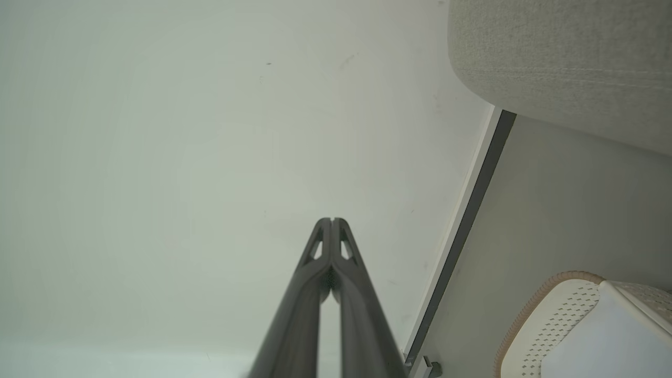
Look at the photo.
Operator: From the camera, how far is point [415, 172] in centimetres? Format: JSON
Robot: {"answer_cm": 68.1}
Operator: From this vantage point, how far off is point [316, 34] in centimetres? Format: JSON
Robot: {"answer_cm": 51.3}
Operator: what depth is point [206, 299] at
I need it in centimetres. Format: JSON
Robot: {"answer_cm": 83.5}
Operator: Distance between point [587, 317] and point [206, 299] please
I need it in centimetres. Format: JSON
Robot: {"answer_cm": 95.0}
Operator: Assess if point [113, 121] is at a larger distance from the camera than point [587, 317]. Format: JSON
Robot: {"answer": true}
